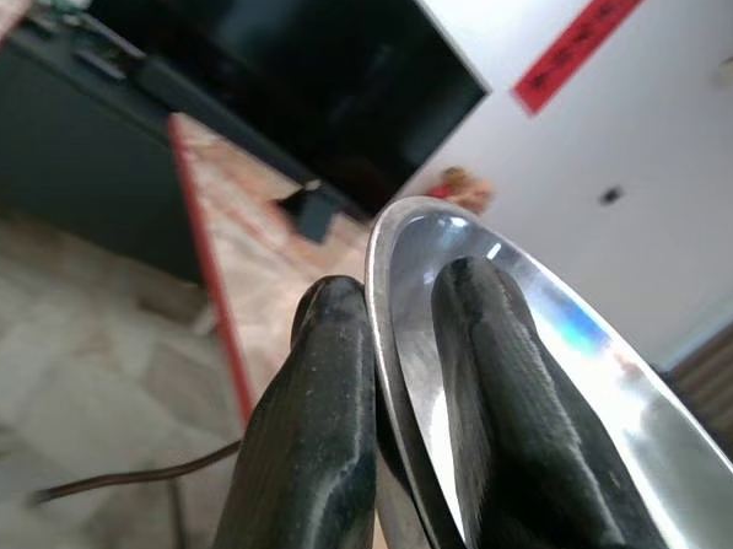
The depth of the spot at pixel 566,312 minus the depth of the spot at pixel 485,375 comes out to fourteen centimetres.
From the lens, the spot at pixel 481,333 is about seven centimetres away.
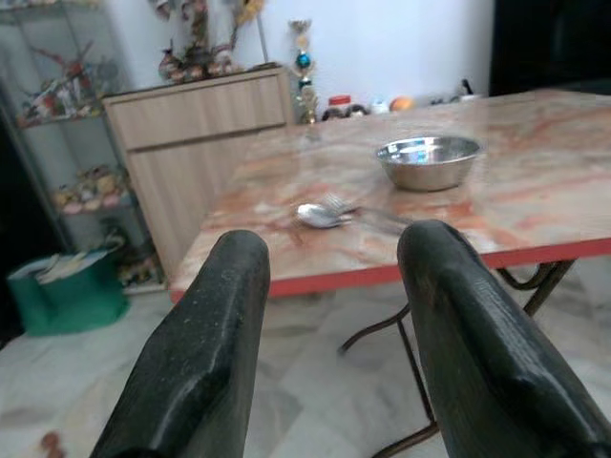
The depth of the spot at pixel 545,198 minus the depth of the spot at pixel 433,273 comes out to thirty-six centimetres.
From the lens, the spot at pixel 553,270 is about fifty-nine centimetres away.
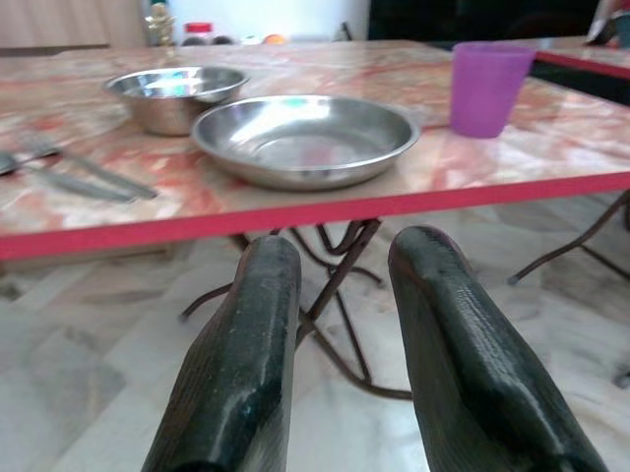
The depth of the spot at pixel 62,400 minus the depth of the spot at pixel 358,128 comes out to fifty-six centimetres.
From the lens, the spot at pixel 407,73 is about sixty-nine centimetres away.
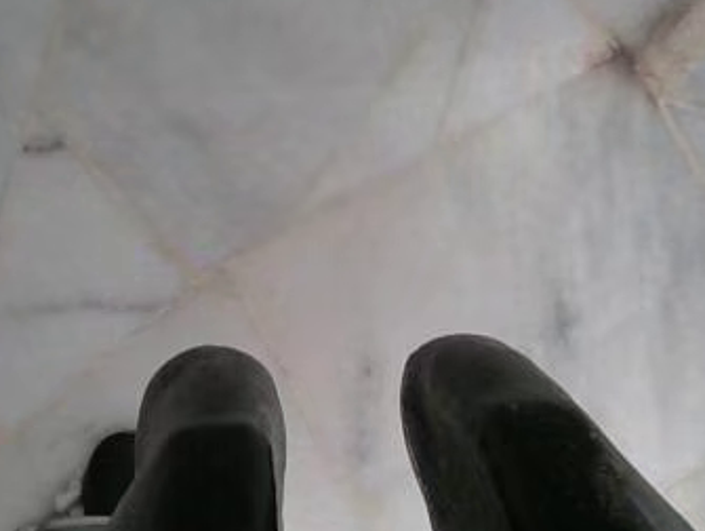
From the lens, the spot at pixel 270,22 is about sixty-eight centimetres away.
